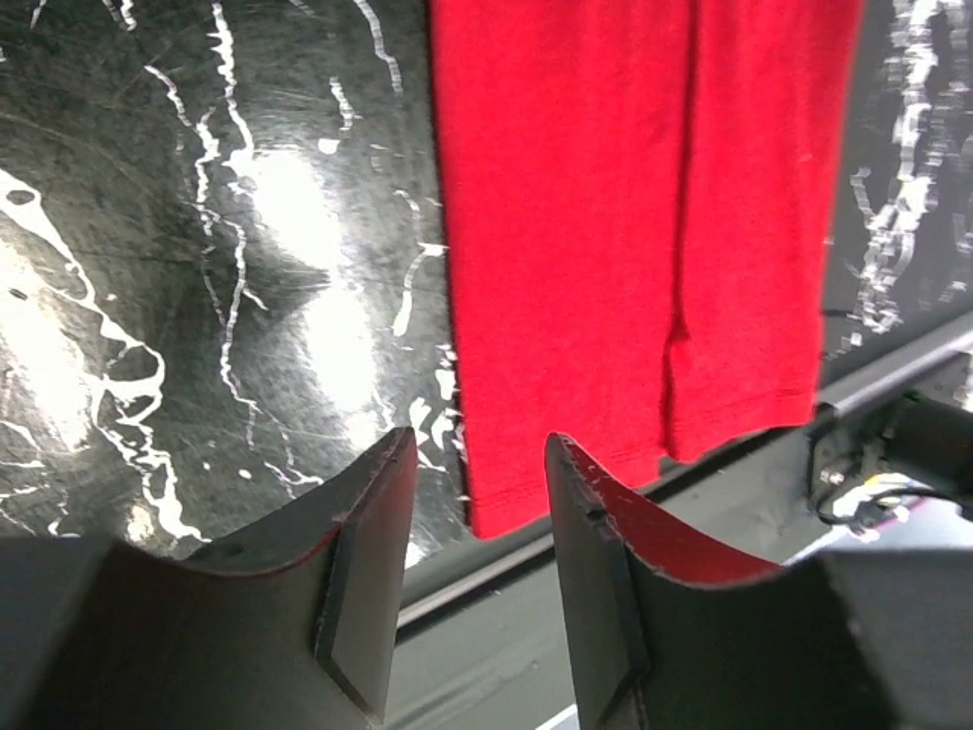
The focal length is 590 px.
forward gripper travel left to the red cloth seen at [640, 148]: 17.8 cm
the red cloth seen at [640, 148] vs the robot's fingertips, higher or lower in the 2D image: higher
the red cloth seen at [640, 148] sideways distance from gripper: 7.2 cm to the right
